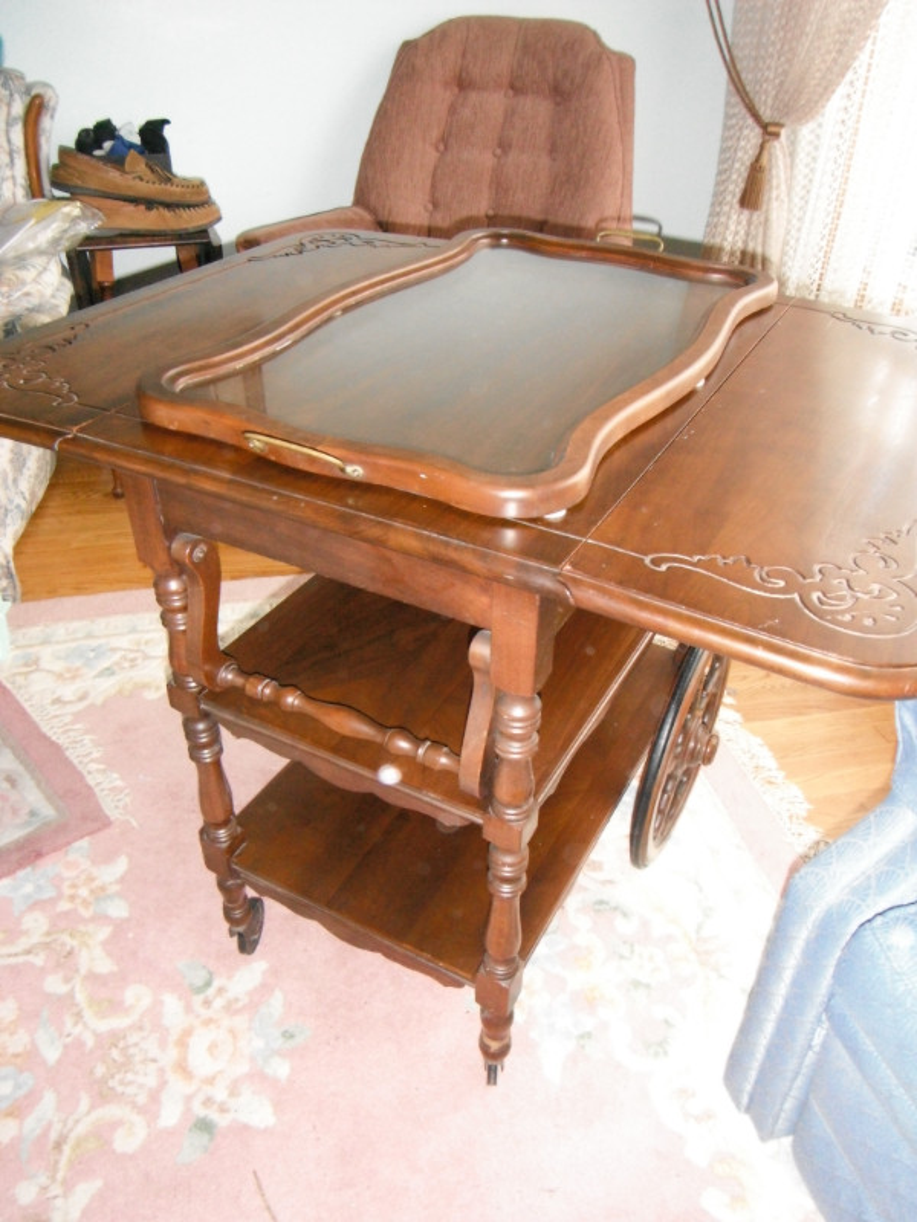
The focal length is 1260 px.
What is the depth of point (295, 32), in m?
2.565
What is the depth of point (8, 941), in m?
1.645
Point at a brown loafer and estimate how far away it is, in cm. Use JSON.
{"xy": [124, 179], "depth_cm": 235.1}
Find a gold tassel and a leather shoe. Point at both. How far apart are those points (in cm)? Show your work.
Gold tassel: pixel (758, 171), depth ≈ 218.4 cm
Leather shoe: pixel (152, 214), depth ≈ 235.9 cm
Offset across the image ≈ 109.1 cm
Depth offset = 235.9 − 218.4 = 17.5 cm
Total distance = √(offset across the image² + depth offset²) = √(109.1² + 17.5²) = 110.5 cm
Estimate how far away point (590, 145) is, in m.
2.206
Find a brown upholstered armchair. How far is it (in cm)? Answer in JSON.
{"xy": [495, 136], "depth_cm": 232.8}
